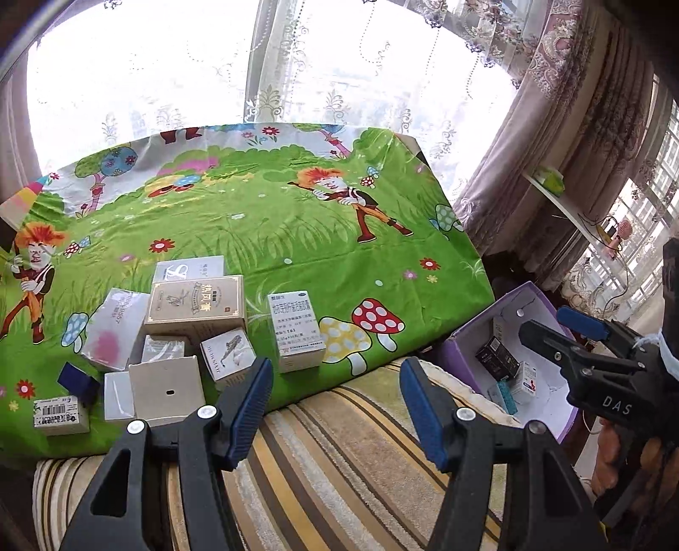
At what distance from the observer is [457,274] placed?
0.385 meters

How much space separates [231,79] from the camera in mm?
474

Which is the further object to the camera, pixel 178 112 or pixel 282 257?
pixel 178 112

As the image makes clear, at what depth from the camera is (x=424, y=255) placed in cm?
40.0

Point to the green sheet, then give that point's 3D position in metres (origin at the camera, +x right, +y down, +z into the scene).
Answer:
(297,237), at (-0.053, -0.080, 0.367)

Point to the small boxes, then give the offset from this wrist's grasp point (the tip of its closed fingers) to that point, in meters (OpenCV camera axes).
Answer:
(195, 305), offset (-0.123, -0.024, 0.078)

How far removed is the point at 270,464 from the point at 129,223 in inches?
16.33

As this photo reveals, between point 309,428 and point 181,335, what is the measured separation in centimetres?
13.8

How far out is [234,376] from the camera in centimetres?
19.3

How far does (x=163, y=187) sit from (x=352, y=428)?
1.707 feet

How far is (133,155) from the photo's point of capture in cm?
41.2

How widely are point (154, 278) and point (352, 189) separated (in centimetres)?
39.8

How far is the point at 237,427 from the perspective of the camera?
0.070 meters

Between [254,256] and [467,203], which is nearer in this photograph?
[254,256]

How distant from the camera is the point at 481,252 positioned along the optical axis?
123.9 cm

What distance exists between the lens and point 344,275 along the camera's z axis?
0.337m

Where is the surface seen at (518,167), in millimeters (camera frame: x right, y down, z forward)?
(758, -521, 788)

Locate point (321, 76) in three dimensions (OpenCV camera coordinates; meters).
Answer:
(-0.037, -0.589, 0.528)

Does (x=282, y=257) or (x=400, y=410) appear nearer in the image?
(x=400, y=410)
